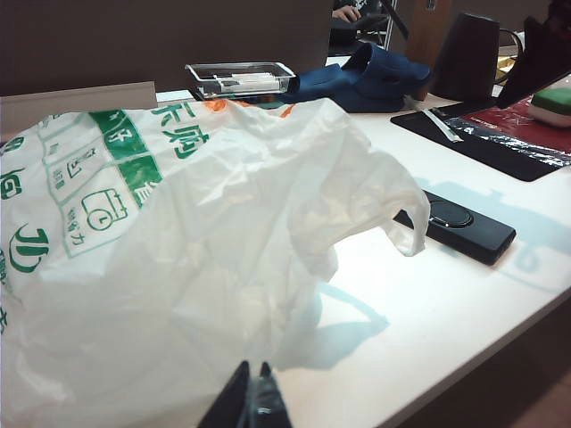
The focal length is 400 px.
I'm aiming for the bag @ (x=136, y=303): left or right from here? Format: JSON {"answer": "left"}
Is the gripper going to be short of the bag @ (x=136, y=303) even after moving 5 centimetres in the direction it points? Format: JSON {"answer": true}
